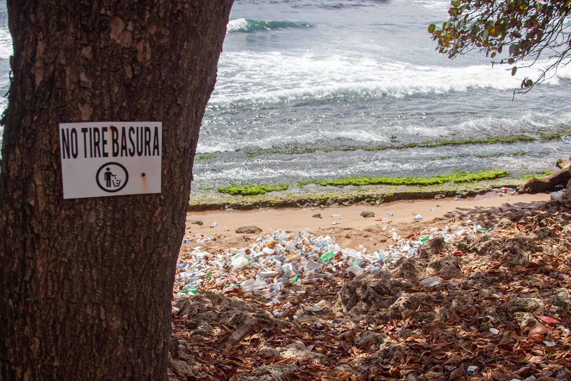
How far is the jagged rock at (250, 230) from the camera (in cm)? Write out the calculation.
Endpoints: (235, 229), (261, 229)
Real size: about 37.9 cm
Size in pixels = 261 - 235 = 26 px
Focal length: about 460 px
Distance from the camera = focal length * real size / size in pixels = 460 * 37.9 / 26 = 670.5 cm
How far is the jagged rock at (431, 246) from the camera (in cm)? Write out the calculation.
Endpoints: (418, 255), (444, 239)
Real size: about 30.3 cm
Size in pixels = sqrt((444 - 418)^2 + (255 - 239)^2) = 31 px
Distance from the camera = focal length * real size / size in pixels = 460 * 30.3 / 31 = 449.6 cm
